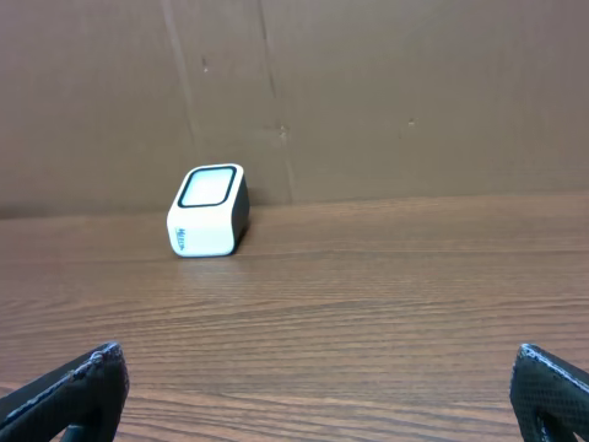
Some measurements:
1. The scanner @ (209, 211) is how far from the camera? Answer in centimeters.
around 51.9 centimetres
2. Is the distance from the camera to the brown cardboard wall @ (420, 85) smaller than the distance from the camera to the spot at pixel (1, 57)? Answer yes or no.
yes
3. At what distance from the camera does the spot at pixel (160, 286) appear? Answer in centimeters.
around 49.1 centimetres
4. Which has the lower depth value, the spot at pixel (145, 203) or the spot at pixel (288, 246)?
the spot at pixel (288, 246)
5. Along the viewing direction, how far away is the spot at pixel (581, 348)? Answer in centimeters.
around 30.5 centimetres
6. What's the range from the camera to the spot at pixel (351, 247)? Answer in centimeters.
around 50.4 centimetres
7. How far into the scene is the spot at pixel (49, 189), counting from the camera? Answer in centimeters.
around 77.7 centimetres
